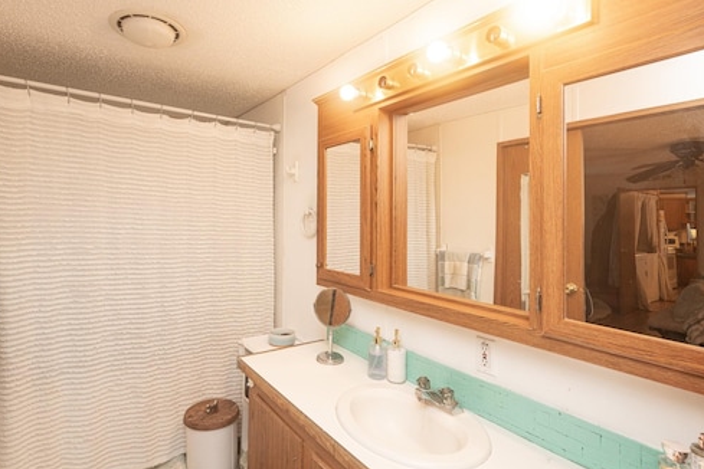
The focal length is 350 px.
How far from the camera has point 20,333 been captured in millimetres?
1559

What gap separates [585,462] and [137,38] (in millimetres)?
2204

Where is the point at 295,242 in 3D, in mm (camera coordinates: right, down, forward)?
(-378, 44, 2268)

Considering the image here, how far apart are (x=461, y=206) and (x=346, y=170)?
23.3 inches

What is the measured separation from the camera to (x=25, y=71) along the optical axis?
1837mm

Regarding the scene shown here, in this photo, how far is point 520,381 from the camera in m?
1.19

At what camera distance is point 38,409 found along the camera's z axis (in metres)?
1.64

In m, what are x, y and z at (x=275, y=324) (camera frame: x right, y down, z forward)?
(-0.55, 0.62, 2.48)

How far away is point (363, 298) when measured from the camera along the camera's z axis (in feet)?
5.59

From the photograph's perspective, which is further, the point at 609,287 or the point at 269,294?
the point at 269,294

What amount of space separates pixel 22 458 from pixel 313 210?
6.18 feet

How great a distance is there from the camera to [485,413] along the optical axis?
1268 mm

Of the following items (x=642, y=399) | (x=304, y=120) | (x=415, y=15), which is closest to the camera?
(x=642, y=399)

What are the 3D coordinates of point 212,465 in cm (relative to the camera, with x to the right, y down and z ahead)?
(-78, 126, 195)

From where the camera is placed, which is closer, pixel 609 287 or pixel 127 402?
pixel 609 287

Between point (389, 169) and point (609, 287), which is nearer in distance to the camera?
point (609, 287)

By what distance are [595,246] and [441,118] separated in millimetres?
703

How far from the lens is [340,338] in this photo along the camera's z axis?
1875 mm

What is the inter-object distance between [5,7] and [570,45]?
2047 mm

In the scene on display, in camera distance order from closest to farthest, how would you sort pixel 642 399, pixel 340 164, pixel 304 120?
pixel 642 399
pixel 340 164
pixel 304 120

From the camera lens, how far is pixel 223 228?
2.18m

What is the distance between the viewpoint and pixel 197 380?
7.00 ft

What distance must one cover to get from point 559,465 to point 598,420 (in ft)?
0.54
